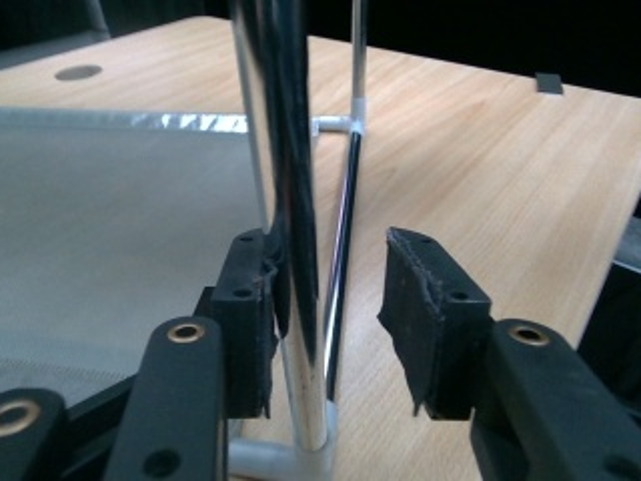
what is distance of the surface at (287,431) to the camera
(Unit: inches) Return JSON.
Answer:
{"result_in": 6.2}
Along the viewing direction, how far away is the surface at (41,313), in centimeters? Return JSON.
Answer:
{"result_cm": 19.9}
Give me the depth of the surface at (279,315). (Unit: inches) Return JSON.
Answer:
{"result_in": 3.7}
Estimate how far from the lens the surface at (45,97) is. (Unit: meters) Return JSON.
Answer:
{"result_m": 0.409}
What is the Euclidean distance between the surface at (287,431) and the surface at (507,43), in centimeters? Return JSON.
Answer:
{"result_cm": 105.3}
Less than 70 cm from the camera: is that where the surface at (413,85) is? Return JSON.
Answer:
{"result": true}
